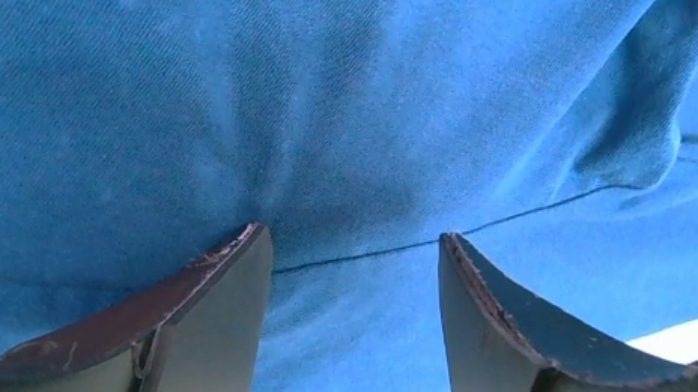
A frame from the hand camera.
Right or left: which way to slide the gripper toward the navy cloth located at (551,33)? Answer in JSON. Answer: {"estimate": "right"}
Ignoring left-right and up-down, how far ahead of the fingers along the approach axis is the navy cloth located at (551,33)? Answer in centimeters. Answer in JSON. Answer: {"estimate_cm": 4.6}
